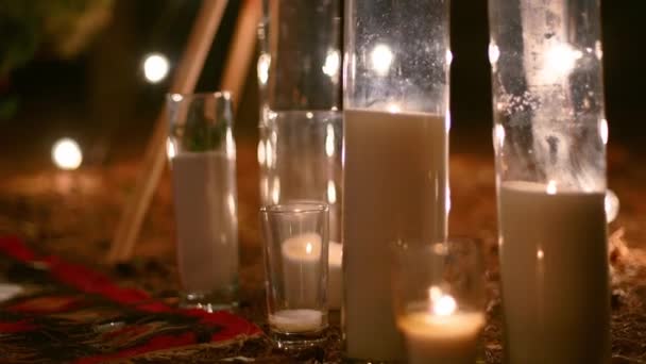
Question: How far does the white pillar candle at <386, 215> lie from the point of view of this shot (meters)?
Answer: approx. 1.28 m

Question: Give me the width of the white pillar candle at <386, 215>, please. In meters, please.
Answer: approx. 0.10 m

Question: Measure the white pillar candle at <386, 215> for me, longest side. In meters, please.
Answer: approx. 0.23 m

